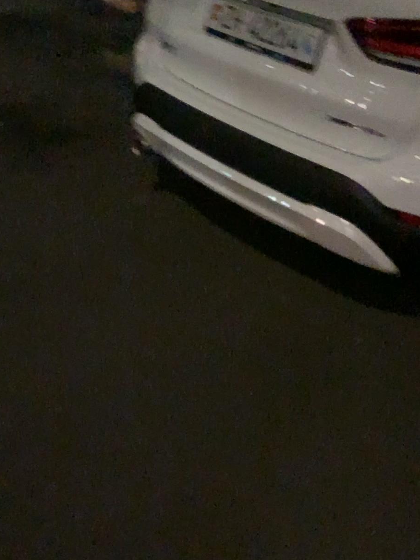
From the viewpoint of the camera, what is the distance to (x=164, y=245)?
284cm

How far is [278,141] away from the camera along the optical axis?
7.74 ft

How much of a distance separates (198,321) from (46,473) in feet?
2.66

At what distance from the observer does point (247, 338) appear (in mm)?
2365

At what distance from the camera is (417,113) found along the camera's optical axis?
80.6 inches

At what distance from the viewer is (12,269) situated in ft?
8.31

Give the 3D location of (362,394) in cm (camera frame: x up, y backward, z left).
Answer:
(-34, -219, -45)

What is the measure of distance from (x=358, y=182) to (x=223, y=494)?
969 millimetres

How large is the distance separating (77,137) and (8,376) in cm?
193

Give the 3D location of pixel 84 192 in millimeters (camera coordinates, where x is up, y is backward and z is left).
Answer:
(369, -3153, 532)

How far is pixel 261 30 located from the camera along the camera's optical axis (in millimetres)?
2383

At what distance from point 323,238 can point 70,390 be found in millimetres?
895

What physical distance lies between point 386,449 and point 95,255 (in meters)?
1.26

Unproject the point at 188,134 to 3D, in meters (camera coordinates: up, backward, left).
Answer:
(0.53, -2.70, 0.08)

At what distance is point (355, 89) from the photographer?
216cm

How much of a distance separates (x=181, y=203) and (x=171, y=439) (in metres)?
1.48

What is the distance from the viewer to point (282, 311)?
2.53 metres

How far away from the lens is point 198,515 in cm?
171
